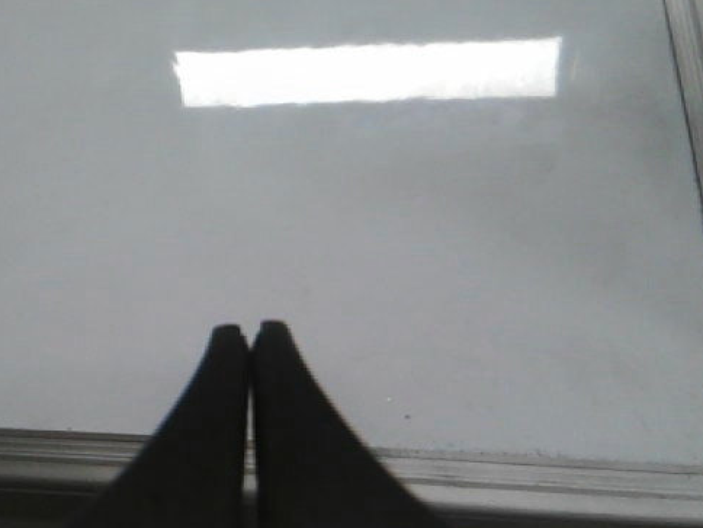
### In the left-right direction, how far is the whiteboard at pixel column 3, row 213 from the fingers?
4.2 inches left

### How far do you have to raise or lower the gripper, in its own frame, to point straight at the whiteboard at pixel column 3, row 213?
2.0 inches down

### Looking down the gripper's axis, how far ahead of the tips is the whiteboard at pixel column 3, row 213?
about 7.5 inches

